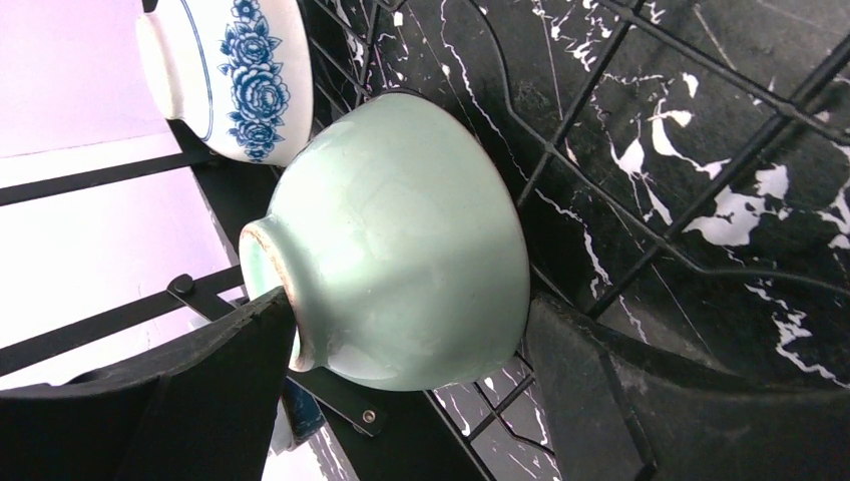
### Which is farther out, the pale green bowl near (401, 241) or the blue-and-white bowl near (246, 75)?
The blue-and-white bowl

